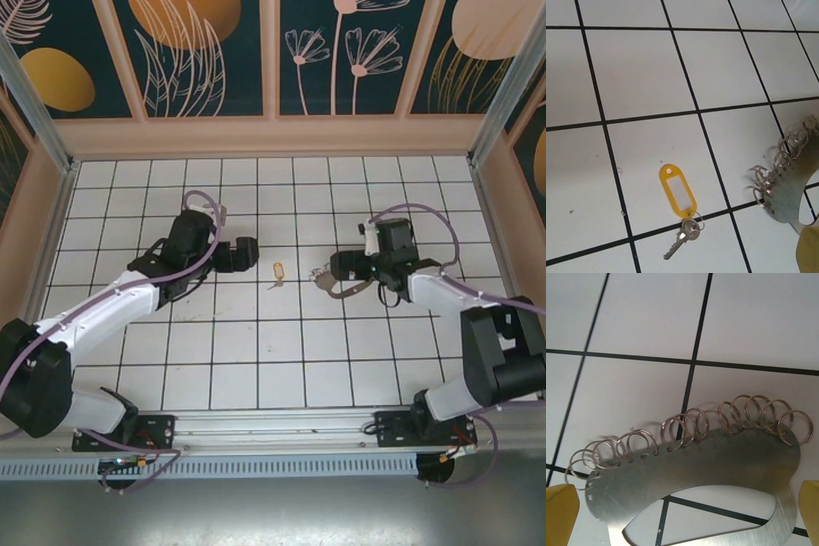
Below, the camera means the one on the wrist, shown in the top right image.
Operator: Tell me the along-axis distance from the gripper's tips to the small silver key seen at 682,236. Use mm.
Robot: 120 millimetres
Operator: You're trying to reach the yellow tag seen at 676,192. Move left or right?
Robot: Right
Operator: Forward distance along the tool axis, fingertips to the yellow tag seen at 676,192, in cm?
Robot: 14.7 centimetres
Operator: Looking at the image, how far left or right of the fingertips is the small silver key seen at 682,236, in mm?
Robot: Right by 31 millimetres
